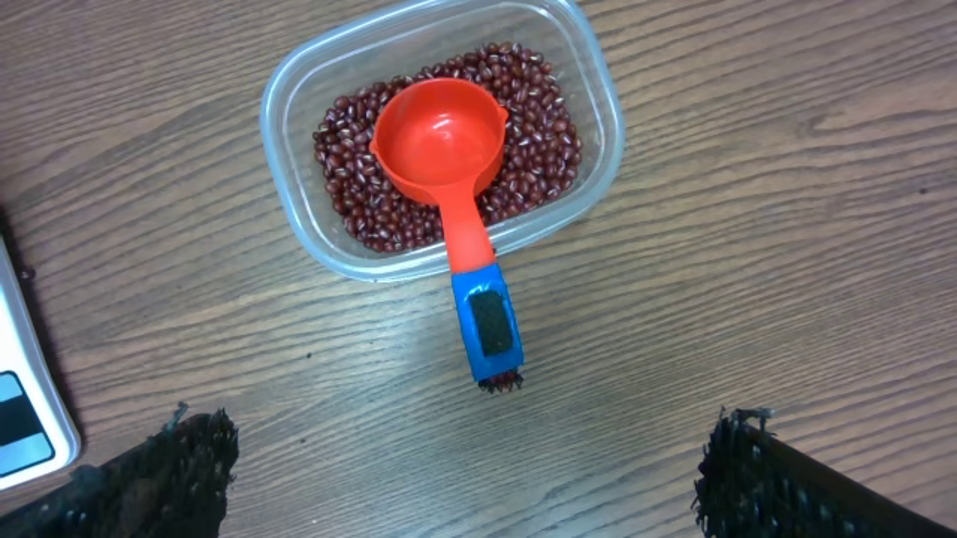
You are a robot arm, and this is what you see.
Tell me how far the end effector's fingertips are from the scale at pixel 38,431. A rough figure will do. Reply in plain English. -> Distance from the fingertips to the scale at pixel 38,431: 305 millimeters.
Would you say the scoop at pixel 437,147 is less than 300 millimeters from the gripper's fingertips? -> Yes
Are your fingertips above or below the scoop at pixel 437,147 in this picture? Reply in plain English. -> The fingertips appear below the scoop at pixel 437,147 in the picture.
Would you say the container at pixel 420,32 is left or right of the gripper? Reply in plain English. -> With respect to the fingers, the container at pixel 420,32 is located on the left.
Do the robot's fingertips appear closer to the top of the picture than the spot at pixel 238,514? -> Yes.
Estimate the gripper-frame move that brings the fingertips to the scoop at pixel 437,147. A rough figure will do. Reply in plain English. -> In the end effector's own frame, reaching the scoop at pixel 437,147 takes a move of 21 millimeters left, 22 millimeters up and 188 millimeters forward.
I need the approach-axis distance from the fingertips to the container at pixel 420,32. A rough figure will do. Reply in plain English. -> Counting only the direction the gripper points, the container at pixel 420,32 is ahead of the jaw tips by 183 millimeters.
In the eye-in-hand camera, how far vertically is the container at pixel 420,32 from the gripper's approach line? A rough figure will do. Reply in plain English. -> To line the gripper up with the container at pixel 420,32 in its own frame, it must move 77 millimeters up.
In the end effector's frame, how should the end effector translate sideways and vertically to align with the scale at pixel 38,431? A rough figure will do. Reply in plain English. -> In the gripper's frame, pointing the fingers straight at the scale at pixel 38,431 calls for a shift of 245 millimeters left and 124 millimeters down.
